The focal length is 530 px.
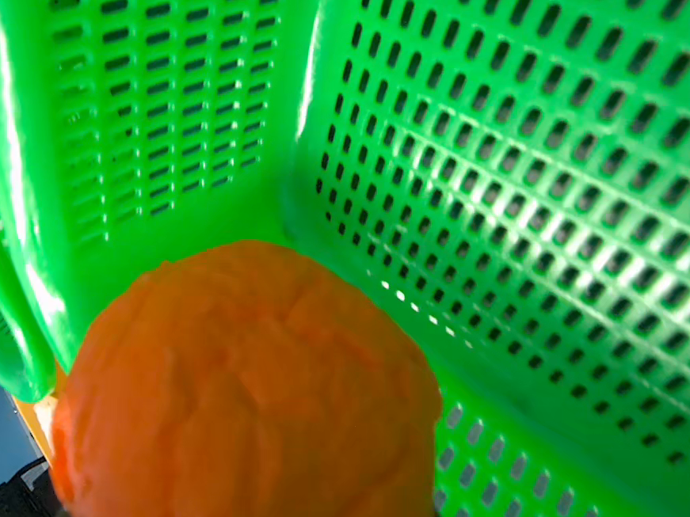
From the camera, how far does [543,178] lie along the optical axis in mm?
151

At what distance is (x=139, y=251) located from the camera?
167mm

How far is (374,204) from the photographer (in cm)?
18.4

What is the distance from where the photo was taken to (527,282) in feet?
0.564

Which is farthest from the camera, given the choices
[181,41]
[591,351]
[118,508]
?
[591,351]

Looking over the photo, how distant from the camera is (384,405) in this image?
0.083 meters

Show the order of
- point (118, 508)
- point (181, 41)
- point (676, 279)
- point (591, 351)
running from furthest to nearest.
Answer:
point (591, 351) > point (676, 279) > point (181, 41) > point (118, 508)

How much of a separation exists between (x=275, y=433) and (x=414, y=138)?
108mm

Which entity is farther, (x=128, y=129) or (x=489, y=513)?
(x=489, y=513)

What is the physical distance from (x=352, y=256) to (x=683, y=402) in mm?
98

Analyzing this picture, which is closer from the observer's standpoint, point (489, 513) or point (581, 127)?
point (581, 127)

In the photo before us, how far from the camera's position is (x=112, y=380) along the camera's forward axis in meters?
0.077

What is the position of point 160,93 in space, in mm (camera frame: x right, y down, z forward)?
(-50, -42, 134)

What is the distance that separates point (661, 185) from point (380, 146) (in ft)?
0.229

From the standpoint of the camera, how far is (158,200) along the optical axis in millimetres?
161

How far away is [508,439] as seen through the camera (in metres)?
0.194

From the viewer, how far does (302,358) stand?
81 millimetres

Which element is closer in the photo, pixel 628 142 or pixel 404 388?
pixel 404 388

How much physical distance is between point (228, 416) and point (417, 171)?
0.365ft

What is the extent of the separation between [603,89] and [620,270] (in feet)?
0.149

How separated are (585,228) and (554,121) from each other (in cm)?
2.8

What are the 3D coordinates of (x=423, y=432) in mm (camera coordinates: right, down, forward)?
(10, 23, 86)

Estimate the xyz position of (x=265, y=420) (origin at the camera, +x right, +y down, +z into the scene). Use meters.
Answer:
(-0.011, 0.020, 0.075)
